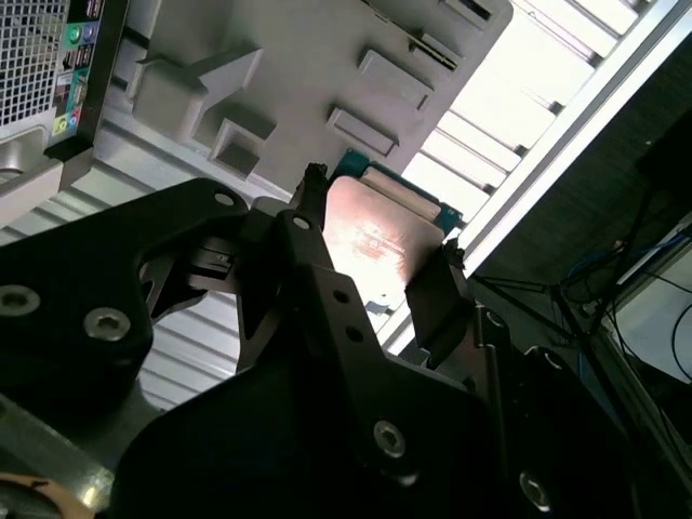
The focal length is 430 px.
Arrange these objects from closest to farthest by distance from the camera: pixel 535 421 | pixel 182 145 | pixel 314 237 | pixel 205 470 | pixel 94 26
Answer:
pixel 205 470
pixel 535 421
pixel 314 237
pixel 94 26
pixel 182 145

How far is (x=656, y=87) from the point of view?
1070 mm

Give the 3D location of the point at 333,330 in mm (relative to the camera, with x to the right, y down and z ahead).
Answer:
(-2, 13, 76)

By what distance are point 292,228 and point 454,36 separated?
0.866 ft

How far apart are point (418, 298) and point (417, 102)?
0.216 metres

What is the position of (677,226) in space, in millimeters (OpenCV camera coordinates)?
(788, -73, 1002)

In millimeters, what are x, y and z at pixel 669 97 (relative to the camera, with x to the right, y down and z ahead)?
(831, -407, 1081)

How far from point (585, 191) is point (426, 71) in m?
1.114

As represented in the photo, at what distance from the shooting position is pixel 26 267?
2.58 inches

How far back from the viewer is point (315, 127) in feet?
1.130

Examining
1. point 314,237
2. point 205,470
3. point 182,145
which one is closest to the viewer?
point 205,470

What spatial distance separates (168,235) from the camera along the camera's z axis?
0.087m

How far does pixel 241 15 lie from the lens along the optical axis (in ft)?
1.004

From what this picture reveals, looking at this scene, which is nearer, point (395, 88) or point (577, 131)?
point (395, 88)

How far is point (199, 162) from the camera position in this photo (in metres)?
0.376

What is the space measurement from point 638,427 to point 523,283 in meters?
0.488

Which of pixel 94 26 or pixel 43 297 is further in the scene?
pixel 94 26

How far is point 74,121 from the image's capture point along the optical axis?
33.5 cm

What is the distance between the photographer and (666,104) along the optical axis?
3.575ft

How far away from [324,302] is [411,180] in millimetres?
304

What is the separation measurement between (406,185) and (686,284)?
1.428 meters

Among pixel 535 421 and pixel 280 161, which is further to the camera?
pixel 280 161

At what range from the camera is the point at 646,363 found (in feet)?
4.560
